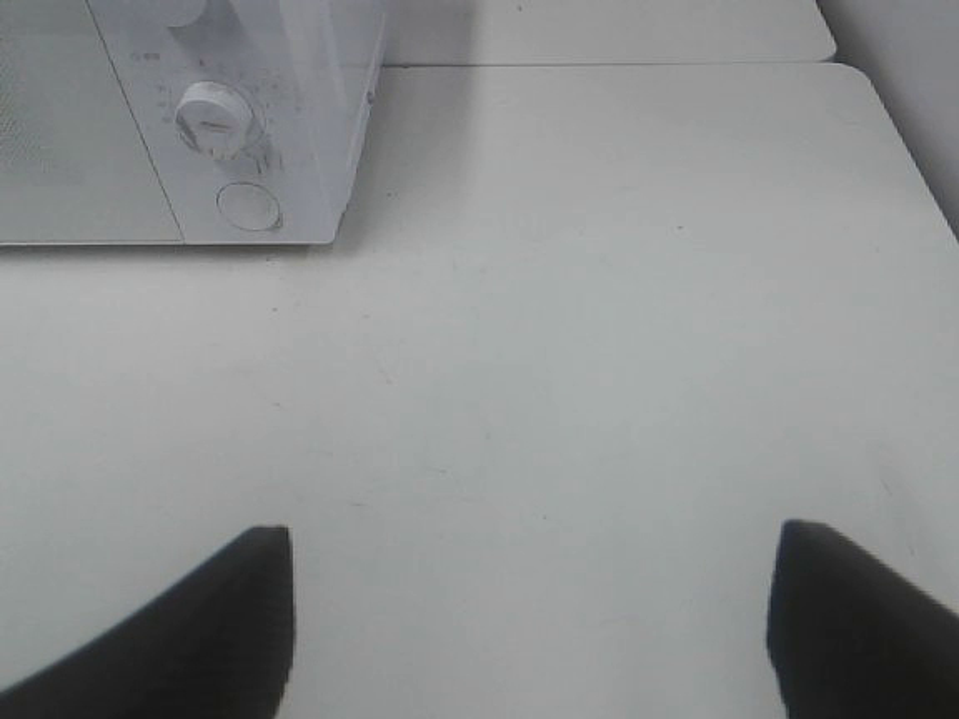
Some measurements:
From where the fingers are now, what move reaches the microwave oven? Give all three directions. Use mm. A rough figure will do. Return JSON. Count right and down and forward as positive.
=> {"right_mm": -192, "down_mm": -35, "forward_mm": 376}
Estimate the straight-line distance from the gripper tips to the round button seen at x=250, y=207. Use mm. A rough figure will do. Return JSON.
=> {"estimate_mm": 432}
